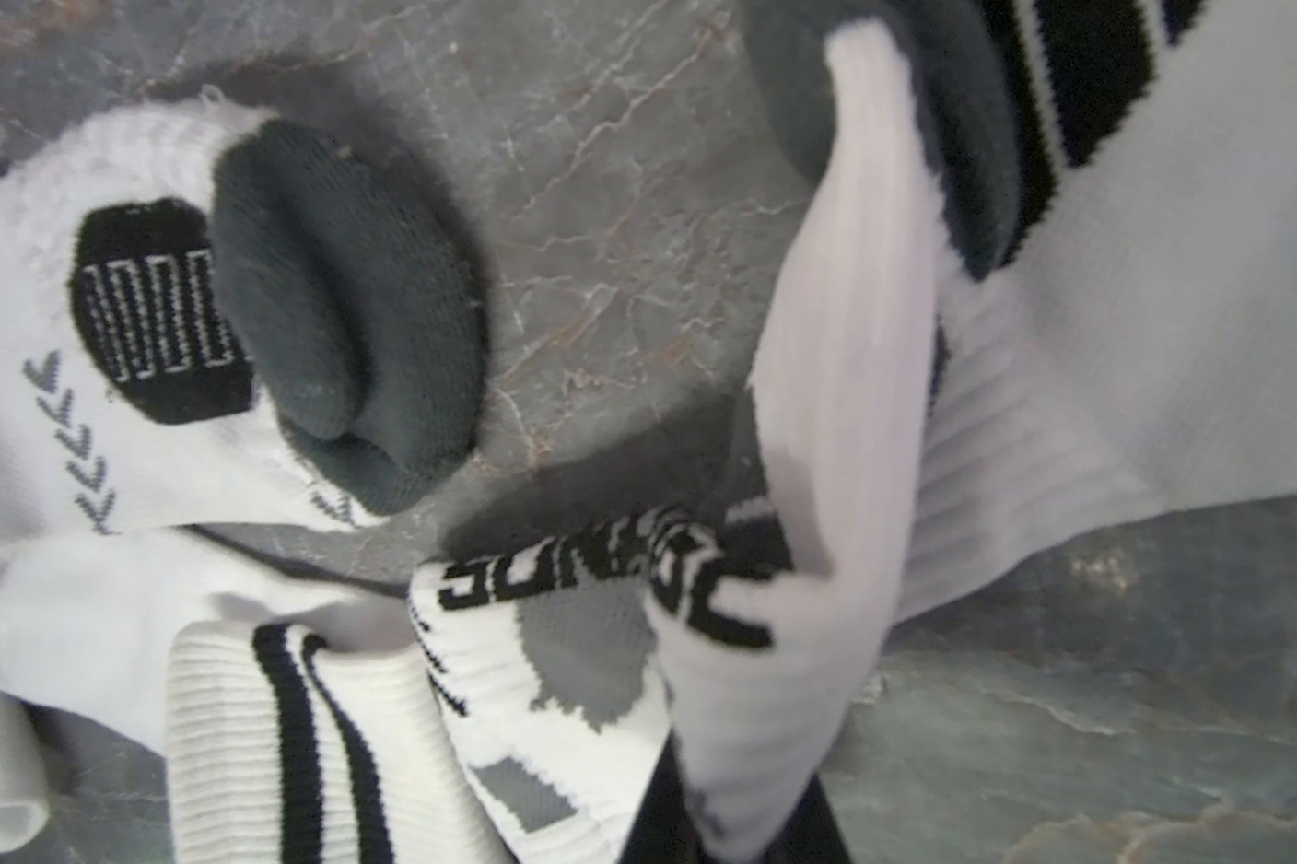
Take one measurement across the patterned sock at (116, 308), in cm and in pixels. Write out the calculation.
Real span ≈ 8.8 cm
Endpoints: (72, 130), (169, 523)
Span in pixels = sqrt((169 - 72)^2 + (523 - 130)^2) = 405 px
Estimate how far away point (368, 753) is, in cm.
14.8
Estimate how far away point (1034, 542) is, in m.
0.10
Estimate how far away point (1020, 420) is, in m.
0.10
